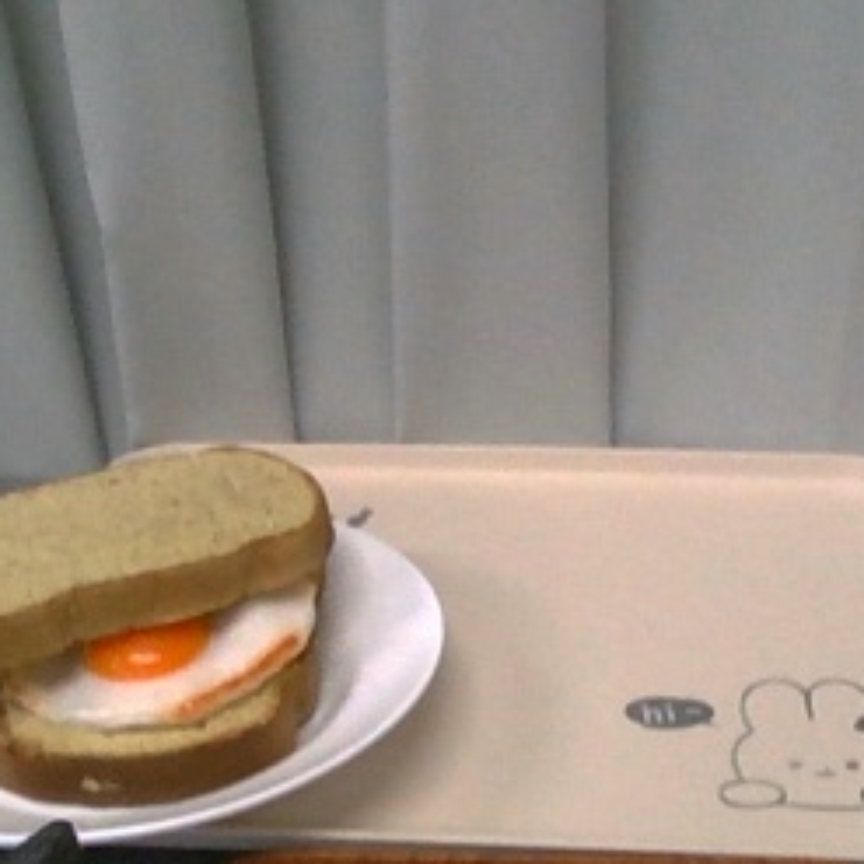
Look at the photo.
the egg overall length: 9.2 centimeters
